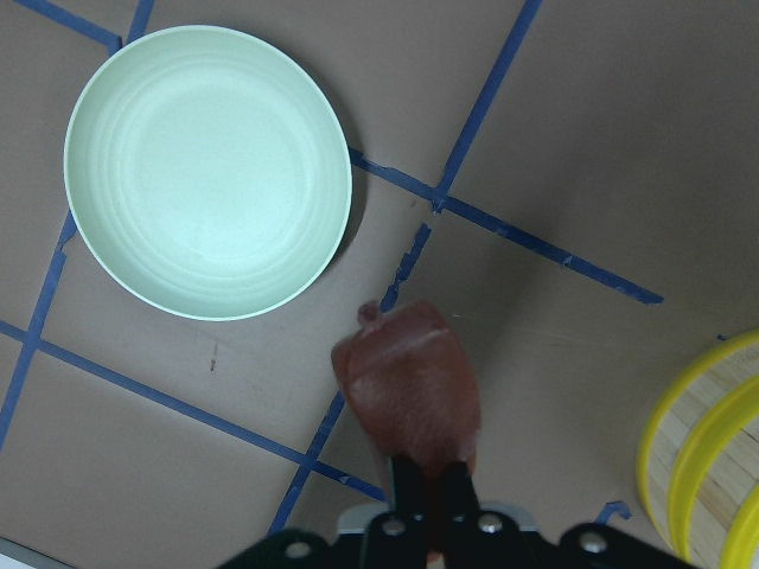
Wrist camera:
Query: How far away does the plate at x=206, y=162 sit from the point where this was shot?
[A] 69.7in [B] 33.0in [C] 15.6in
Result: [C]
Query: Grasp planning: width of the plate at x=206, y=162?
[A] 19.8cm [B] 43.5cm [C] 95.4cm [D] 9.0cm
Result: [A]
